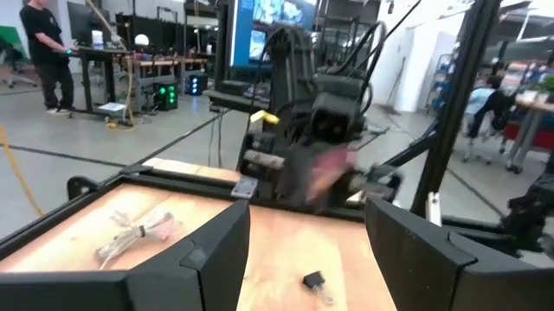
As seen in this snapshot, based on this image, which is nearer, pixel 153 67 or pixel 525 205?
pixel 525 205

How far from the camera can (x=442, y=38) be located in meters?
5.005

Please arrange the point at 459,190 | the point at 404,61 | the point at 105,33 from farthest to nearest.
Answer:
the point at 404,61 > the point at 105,33 > the point at 459,190

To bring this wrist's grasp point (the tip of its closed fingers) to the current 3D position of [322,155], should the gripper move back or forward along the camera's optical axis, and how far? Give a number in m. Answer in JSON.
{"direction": "forward", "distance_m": 0.196}

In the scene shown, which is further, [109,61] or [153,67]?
[153,67]

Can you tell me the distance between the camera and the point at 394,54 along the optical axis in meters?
5.283

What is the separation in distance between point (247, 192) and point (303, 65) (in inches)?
13.20

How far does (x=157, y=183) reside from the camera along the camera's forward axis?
2.257 ft

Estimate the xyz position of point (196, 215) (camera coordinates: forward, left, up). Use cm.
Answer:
(60.5, 17.8, -12.3)

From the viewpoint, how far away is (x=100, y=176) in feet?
8.233

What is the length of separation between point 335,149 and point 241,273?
246mm

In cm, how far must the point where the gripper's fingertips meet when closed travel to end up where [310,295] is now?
38.5

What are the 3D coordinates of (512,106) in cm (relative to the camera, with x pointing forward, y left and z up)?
(406.7, -342.7, 76.2)

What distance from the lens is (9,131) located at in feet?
10.444

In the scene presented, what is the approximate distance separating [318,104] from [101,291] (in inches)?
11.52

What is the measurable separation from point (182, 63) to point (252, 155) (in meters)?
5.727

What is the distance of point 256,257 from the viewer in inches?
19.88

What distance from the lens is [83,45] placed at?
3.671 metres

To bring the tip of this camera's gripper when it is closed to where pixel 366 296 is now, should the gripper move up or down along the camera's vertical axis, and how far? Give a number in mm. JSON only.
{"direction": "down", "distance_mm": 204}

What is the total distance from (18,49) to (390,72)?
7023mm

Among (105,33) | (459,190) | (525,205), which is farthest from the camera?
(105,33)

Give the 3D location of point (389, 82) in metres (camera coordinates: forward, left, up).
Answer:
(5.448, -2.143, 1.486)

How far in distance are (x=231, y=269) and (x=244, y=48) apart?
126.9cm

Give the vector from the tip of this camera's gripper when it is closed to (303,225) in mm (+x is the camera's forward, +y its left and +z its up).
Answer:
(506, -43, -129)

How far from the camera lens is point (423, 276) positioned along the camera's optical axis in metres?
0.070

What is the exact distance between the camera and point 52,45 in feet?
11.203

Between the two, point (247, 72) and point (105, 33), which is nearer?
point (247, 72)
